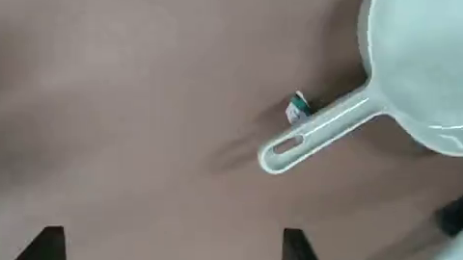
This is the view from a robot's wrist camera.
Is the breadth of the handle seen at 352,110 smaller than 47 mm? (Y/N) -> Y
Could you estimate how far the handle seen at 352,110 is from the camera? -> 37.0 cm
